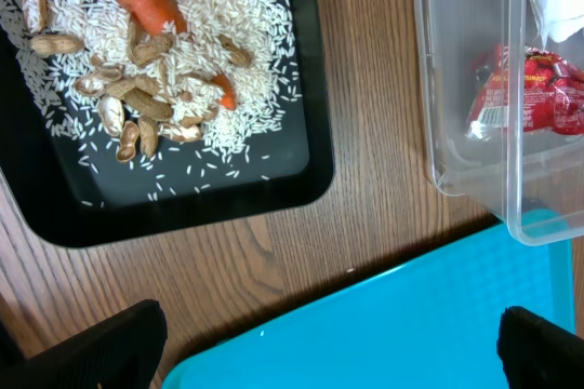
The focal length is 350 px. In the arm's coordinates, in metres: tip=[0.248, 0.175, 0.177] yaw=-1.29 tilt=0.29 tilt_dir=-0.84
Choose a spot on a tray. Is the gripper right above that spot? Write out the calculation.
Tray: at (52, 184)
Where the gripper would land: (269, 162)
Gap right in the picture ≈ -0.140 m
Gap up in the picture ≈ -0.005 m
Picture right, in the arm's axes = (cos(yaw), sin(yaw)) = (cos(-1.29), sin(-1.29)) = (0.277, -0.961)
Picture up, in the arm's axes = (-sin(yaw), cos(yaw)) = (0.961, 0.277)
Move = gap right × picture right + gap up × picture up = -0.140 × (0.277, -0.961) + (-0.005) × (0.961, 0.277) = (-0.044, 0.133) m
Goal = tip + move = (0.248, 0.175) + (-0.044, 0.133) = (0.204, 0.308) m
Distance to move = √((-0.044)² + 0.133²) = 0.140 m
Lined up (within 0.02 m)? 0.140 ≥ 0.02, so no
